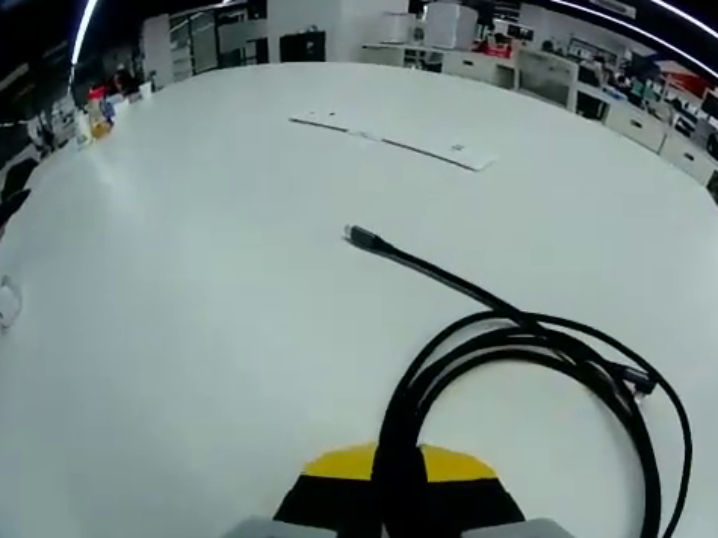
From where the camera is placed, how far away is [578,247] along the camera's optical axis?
21.5 cm

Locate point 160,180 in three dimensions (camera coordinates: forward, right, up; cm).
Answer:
(33.8, -25.2, 11.9)

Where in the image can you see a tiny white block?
[5,301]

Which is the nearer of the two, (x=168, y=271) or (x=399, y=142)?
(x=168, y=271)

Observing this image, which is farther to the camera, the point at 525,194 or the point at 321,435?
the point at 525,194

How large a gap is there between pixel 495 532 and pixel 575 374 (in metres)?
0.122

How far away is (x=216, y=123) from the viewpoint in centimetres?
49.5

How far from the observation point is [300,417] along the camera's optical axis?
0.433 feet

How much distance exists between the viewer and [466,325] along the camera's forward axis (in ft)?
0.540

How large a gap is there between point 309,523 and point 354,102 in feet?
1.893

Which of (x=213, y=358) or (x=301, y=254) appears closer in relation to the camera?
(x=213, y=358)

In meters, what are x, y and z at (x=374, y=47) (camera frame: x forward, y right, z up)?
(2.638, 0.071, 2.236)

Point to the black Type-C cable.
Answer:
[531, 352]

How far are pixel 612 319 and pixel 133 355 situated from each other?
0.312 meters

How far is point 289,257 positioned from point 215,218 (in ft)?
0.318

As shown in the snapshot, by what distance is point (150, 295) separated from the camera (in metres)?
0.194

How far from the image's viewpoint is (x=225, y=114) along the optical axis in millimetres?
538

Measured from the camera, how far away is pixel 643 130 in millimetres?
1247

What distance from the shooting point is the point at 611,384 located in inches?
4.92
